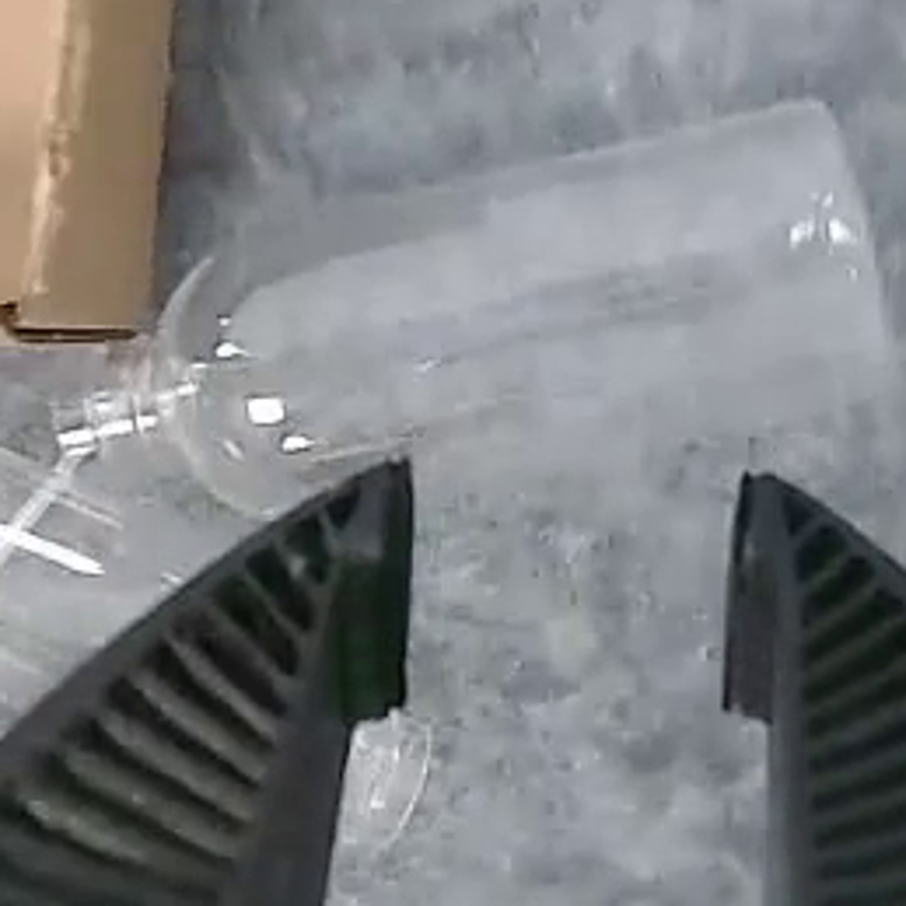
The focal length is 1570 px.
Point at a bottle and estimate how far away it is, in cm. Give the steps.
Pixel: (673, 285)
Endpoints: (62, 424), (867, 243)
Size in pixels = √((867 - 62)² + (424 - 243)²) = 825 px
True size ≈ 12.8 cm
Distance = focal length · true size / size in pixels = 1570 · 12.8 / 825 = 24.4 cm
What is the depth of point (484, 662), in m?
0.240
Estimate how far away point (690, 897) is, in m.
0.234
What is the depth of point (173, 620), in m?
0.109
